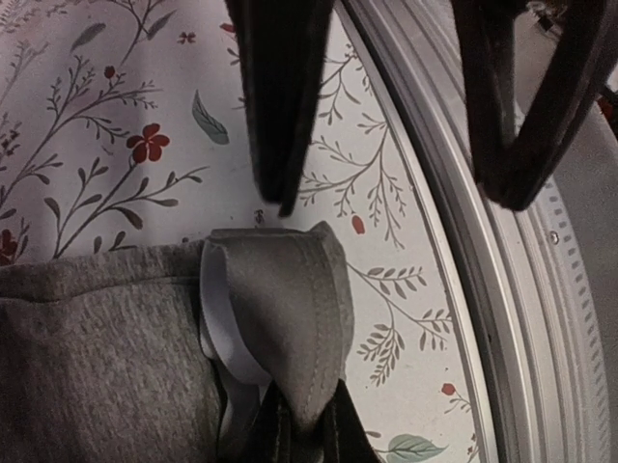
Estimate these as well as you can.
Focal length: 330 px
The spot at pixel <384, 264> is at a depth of 13.9 centimetres.
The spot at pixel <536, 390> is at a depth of 14.9 centimetres.
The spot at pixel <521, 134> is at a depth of 6.2 centimetres.
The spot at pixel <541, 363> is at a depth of 15.5 centimetres.
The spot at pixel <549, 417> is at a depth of 14.5 centimetres.
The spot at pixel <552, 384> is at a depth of 15.4 centimetres.
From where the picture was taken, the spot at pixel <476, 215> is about 17.2 centimetres away.
